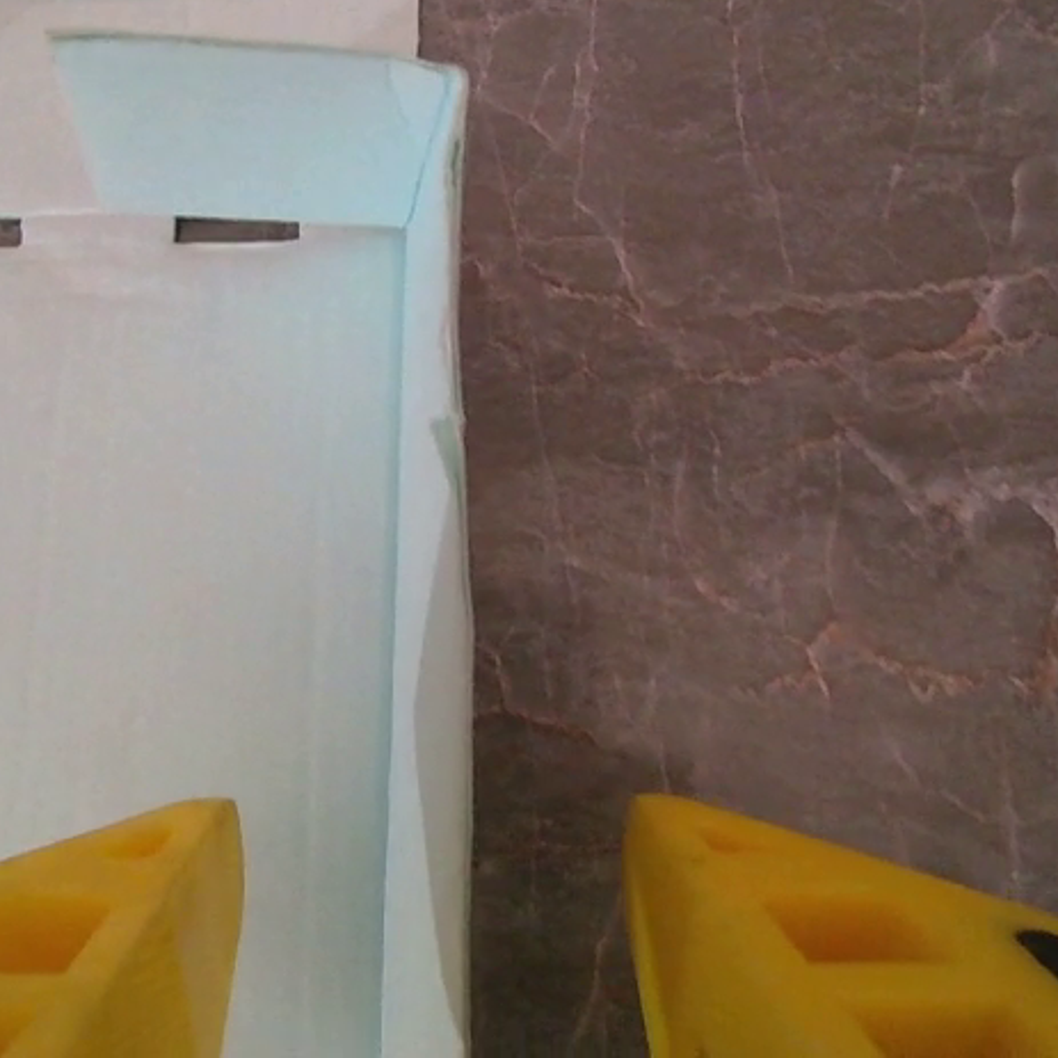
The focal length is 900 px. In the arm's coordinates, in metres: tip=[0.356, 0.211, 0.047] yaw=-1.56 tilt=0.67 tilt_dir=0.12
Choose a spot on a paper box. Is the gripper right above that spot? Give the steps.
Paper box: pixel (78, 515)
Going straight down, the gripper lands at: (451, 804)
Error right in the image ≈ -0.055 m
Error up in the image ≈ 0.041 m
Image right, in the arm's axes = (cos(yaw), sin(yaw)) = (cos(-1.56), sin(-1.56)) = (0.011, -1.000)
Image up, in the arm's axes = (-sin(yaw), cos(yaw)) = (1.000, 0.011)
Move = error right × image right + error up × image up = -0.055 × (0.011, -1.000) + 0.041 × (1.000, 0.011) = (0.040, 0.055) m
Target = tip + move = (0.356, 0.211) + (0.040, 0.055) = (0.396, 0.266) m
Length of the move = √(0.040² + 0.055²) = 0.068 m
Lined up (within 0.02 m)? 0.068 ≥ 0.02, so no
